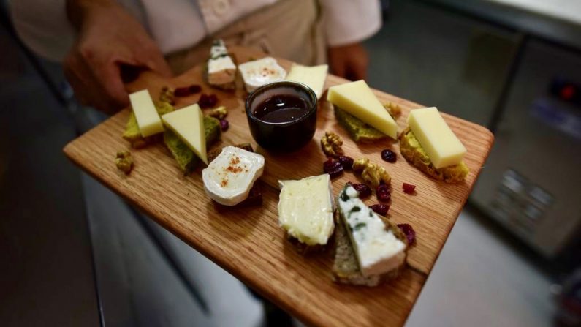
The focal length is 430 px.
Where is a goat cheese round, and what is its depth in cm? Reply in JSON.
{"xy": [232, 175], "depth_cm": 34.4}
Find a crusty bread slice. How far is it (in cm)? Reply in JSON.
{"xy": [350, 260], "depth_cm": 29.5}
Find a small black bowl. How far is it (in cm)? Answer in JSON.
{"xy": [282, 129], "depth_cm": 35.5}
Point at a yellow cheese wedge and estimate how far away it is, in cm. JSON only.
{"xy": [362, 106], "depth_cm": 38.6}
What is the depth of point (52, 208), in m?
0.439
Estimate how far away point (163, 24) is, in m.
0.468
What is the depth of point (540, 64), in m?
0.535
